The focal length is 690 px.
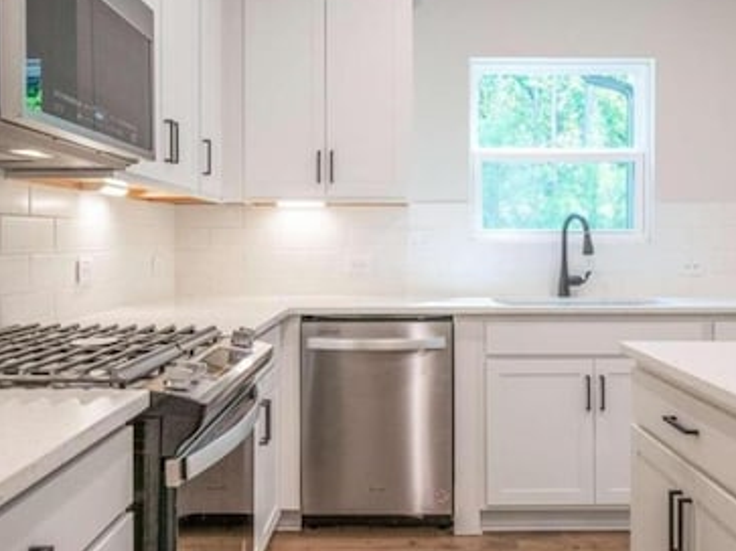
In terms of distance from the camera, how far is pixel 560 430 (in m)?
2.73

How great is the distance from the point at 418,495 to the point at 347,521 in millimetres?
313

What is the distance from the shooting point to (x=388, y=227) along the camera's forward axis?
3287mm

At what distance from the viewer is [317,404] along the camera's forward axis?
2748 millimetres

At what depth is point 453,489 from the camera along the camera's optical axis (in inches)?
109

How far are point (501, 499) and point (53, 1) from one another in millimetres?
2301

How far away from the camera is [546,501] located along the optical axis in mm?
2745

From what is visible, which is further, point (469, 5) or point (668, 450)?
point (469, 5)

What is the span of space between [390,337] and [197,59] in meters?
1.30

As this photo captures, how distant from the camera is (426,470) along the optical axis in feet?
9.00

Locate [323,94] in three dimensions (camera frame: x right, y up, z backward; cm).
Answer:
(-19, 79, -298)

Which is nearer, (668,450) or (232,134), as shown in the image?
(668,450)

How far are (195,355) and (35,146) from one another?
22.0 inches

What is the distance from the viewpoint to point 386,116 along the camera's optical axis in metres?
2.97

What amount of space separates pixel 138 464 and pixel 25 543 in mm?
335

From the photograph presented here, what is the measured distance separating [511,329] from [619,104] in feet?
4.58

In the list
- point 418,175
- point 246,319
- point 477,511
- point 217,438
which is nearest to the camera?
point 217,438

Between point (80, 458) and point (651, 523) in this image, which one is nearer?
point (80, 458)

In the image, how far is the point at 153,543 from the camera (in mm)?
1251

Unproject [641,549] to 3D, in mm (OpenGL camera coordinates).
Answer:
(686, -684, -1712)

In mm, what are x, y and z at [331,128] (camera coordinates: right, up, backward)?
(-154, 643, -2993)

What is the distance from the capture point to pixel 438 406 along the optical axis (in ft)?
8.96

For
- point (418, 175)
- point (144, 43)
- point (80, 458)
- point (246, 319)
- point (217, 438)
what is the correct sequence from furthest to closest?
point (418, 175) → point (246, 319) → point (144, 43) → point (217, 438) → point (80, 458)
